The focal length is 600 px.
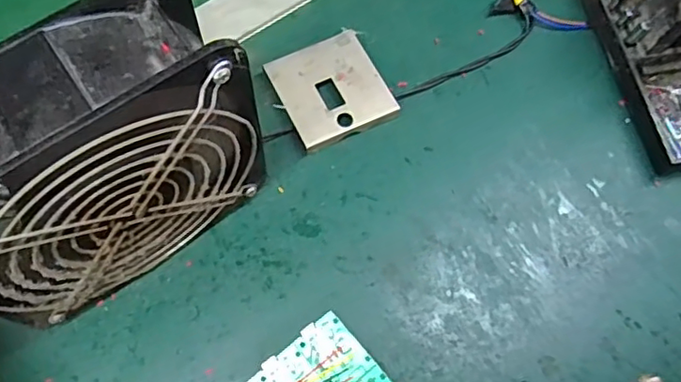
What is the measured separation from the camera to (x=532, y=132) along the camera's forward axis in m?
0.38

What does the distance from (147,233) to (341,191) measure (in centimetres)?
11.8

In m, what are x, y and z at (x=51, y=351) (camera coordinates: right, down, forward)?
(-0.158, 0.087, 0.314)

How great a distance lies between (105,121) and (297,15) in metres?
0.23

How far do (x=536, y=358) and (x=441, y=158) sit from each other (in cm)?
12.3

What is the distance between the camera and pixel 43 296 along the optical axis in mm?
275

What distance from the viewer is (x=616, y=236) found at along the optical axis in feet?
1.17

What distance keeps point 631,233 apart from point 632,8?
0.14m

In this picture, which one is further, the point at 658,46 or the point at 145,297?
the point at 658,46

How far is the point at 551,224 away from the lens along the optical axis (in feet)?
1.17

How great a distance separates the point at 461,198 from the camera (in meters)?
0.36

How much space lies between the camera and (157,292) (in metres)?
0.33

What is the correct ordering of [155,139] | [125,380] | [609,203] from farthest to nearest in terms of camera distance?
[609,203]
[125,380]
[155,139]

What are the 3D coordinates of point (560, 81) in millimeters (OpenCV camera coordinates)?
(140, -71, 396)

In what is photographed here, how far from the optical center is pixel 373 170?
1.188ft

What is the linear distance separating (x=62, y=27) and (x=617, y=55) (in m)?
0.33

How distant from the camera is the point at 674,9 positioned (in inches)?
13.97

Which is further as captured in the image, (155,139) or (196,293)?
(196,293)

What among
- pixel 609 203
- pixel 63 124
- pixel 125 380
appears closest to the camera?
pixel 63 124

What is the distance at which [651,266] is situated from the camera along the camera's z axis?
35.1 centimetres

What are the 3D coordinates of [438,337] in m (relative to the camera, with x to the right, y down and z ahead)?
(0.051, 0.078, 0.329)

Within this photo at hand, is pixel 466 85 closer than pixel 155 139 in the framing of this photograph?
No

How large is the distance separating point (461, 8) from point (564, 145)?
0.378ft
